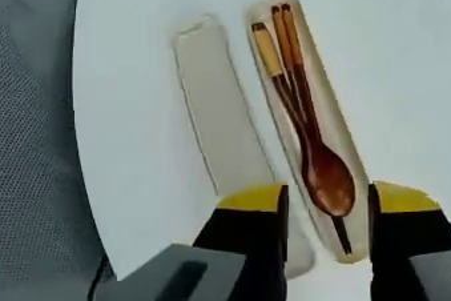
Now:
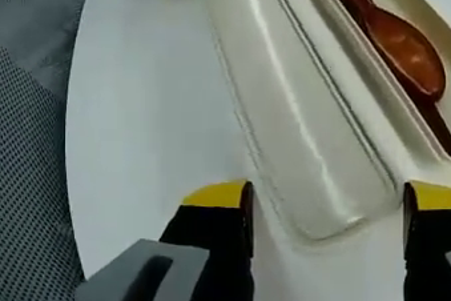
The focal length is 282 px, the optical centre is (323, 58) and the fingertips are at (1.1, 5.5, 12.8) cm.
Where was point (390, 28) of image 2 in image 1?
[326, 167]
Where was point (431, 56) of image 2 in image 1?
[348, 186]
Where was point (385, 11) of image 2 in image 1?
[327, 148]
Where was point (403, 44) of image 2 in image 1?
[331, 180]
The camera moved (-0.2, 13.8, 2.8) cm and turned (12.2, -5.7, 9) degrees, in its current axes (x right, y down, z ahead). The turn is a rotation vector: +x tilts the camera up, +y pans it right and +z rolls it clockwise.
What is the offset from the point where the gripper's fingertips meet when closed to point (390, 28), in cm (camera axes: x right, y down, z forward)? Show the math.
Same point in image 1: (326, 167)
Lens distortion: small
With the camera's turn undone = (326, 167) rotated by (-12.2, 5.7, -9) degrees = (381, 240)
Shift in y = 240 - 28 = 212 px
Pixels from centre = 240 - 58 = 182 px
Depth = (focal length × move down - pixels from centre × move ahead) / shift = (282 × 13.8 - 182 × 2.8) / 212 = (3891.6 - 509.6) / 212 = 3382 / 212 = 16.0 cm
Right of the camera = (x - centre x) × depth / focal length = (390 - 323) × 16.0 / 282 = 3.8 cm
Down from the camera = (y - centre y) × depth / focal length = (28 - 58) × 16.0 / 282 = -1.7 cm
From the fingertips = (right, down, depth) - fingertips = (3.8, -1.7, 16.0) - (1.1, 5.5, 12.8) = (2.7, -7.2, 3.2) cm
Would closing now pinch that exact spot? no
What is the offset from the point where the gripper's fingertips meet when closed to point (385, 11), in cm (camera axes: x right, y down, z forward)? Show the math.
Same point in image 1: (327, 148)
Lens distortion: small
With the camera's turn undone = (327, 148) rotated by (-12.2, 5.7, -9) degrees = (378, 217)
Shift in y = 217 - 11 = 206 px
Pixels from centre = 217 - 58 = 159 px
Depth = (focal length × move down - pixels from centre × move ahead) / shift = (282 × 13.8 - 159 × 2.8) / 206 = (3891.6 - 445.2) / 206 = 3446.4 / 206 = 16.7 cm
Right of the camera = (x - centre x) × depth / focal length = (385 - 323) × 16.7 / 282 = 3.7 cm
Down from the camera = (y - centre y) × depth / focal length = (11 - 58) × 16.7 / 282 = -2.8 cm
From the fingertips = (right, down, depth) - fingertips = (3.7, -2.8, 16.7) - (1.1, 5.5, 12.8) = (2.6, -8.3, 3.9) cm
Would closing now pinch that exact spot? no
